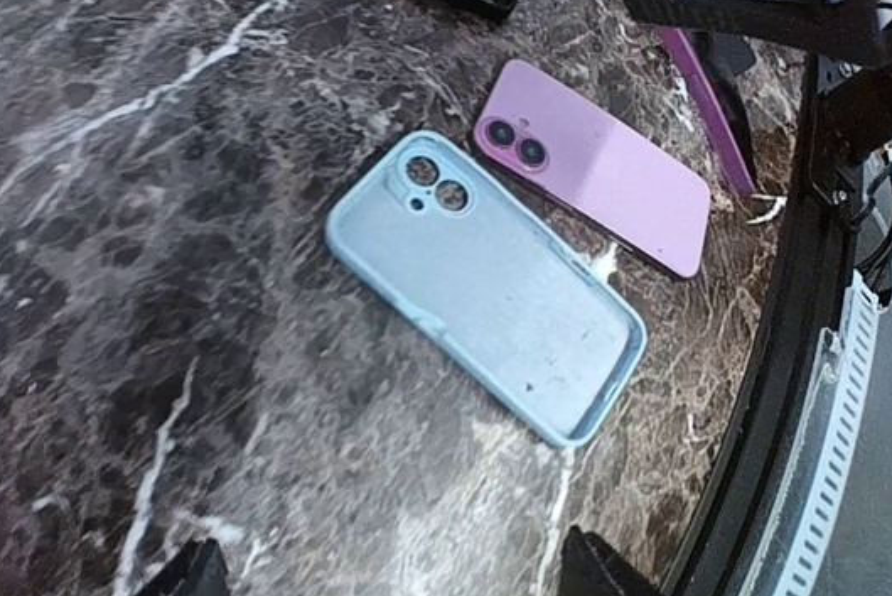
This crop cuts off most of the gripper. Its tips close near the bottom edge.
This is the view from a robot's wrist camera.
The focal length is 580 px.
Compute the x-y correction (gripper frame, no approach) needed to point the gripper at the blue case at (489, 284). 4.5 cm to the right; 2.5 cm down
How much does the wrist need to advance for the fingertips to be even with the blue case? 16.7 cm
